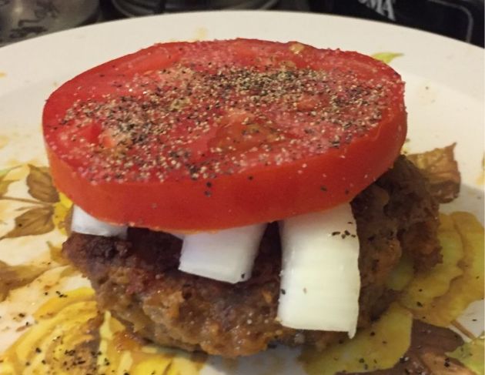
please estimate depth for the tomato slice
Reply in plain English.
The tomato slice is at a depth of 23.5 centimetres.

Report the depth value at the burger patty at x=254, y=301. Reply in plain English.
The distance from the camera to the burger patty at x=254, y=301 is 23.9 centimetres.

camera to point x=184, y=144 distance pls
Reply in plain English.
Judging by eye, point x=184, y=144 is 23.2 centimetres from the camera.

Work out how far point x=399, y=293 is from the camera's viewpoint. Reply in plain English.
The z-distance from the camera to point x=399, y=293 is 27.0 centimetres.

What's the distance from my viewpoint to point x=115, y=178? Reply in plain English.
Seen from the camera, point x=115, y=178 lies at a depth of 22.5 centimetres.

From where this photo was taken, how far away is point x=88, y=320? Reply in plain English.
Point x=88, y=320 sits 26.9 centimetres from the camera.

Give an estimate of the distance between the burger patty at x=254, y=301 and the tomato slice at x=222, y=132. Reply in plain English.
The vector from the burger patty at x=254, y=301 to the tomato slice at x=222, y=132 has a length of 4.2 centimetres.

